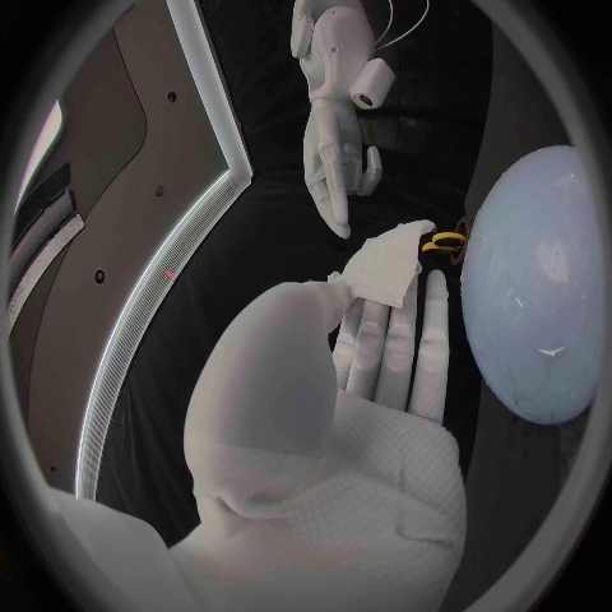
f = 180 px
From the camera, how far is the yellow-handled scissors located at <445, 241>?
~25.6 centimeters
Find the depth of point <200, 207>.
~112.0 centimeters
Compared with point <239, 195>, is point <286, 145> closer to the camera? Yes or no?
Yes
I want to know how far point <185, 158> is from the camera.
~90.5 centimeters
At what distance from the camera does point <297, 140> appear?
~101.6 centimeters
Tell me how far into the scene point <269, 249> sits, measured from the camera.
~96.5 centimeters
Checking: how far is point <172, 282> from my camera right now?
~109.0 centimeters
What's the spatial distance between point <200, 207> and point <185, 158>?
~33.9 centimeters
